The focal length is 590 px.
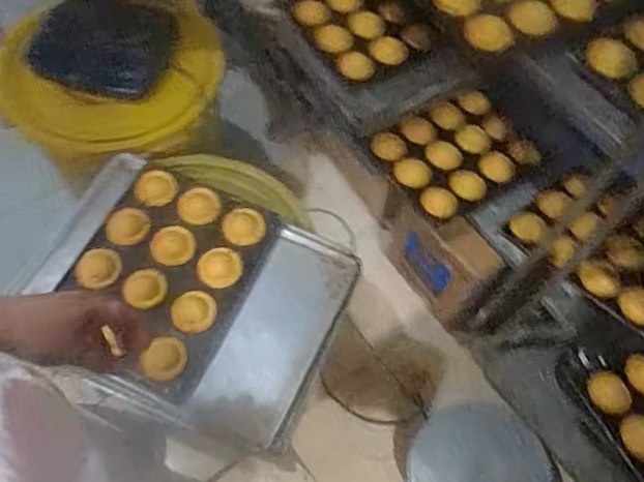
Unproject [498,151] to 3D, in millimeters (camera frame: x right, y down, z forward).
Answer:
(384, -195, 1287)

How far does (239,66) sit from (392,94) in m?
0.585

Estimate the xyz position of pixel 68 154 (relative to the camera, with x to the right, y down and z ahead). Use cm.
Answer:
(-49.6, -16.9, 115.7)

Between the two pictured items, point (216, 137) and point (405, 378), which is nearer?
point (216, 137)

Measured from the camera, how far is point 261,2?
5.057 ft

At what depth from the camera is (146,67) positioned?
138.9 centimetres

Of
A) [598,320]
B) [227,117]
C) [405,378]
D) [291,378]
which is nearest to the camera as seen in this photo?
[291,378]

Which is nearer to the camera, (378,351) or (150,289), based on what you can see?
(150,289)

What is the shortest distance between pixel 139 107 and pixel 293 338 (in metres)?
0.592

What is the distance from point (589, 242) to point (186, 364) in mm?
738

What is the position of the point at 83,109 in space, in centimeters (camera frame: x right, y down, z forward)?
(-46.5, -25.7, 115.2)

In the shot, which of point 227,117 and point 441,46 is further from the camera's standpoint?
point 227,117

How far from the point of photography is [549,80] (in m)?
1.229

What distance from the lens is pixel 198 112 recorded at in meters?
1.143

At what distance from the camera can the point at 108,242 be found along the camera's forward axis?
36.77 inches

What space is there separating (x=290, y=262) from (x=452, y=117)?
57.2cm

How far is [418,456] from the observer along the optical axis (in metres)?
1.421

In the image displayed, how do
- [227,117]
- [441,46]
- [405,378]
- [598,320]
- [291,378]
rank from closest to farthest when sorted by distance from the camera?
1. [291,378]
2. [598,320]
3. [441,46]
4. [405,378]
5. [227,117]

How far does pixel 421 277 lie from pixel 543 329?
0.328 meters

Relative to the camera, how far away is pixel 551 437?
1386 millimetres

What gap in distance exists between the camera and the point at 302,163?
1.779 metres

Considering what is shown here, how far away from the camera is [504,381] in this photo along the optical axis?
4.726ft

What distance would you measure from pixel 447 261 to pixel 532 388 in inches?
14.77
